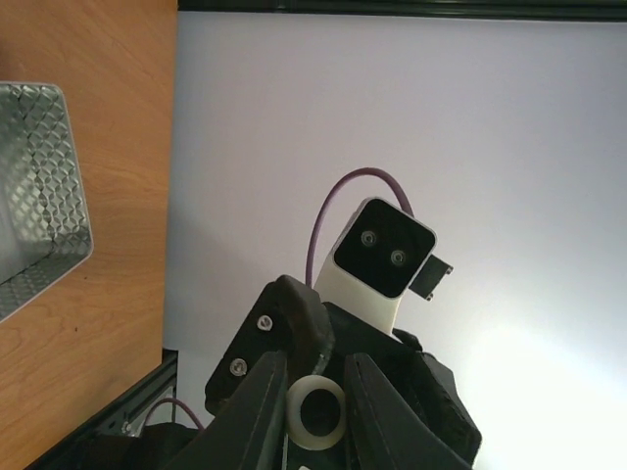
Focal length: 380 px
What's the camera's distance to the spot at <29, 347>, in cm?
approx. 38.5 centimetres
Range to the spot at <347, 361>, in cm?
approx. 8.4 centimetres
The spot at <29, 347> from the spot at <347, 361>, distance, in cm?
approx. 42.9 centimetres
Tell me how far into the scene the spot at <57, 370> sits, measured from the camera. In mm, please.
approx. 427 millimetres
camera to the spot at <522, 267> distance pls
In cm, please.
approx. 75.1 centimetres
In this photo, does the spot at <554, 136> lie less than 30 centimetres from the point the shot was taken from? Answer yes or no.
no
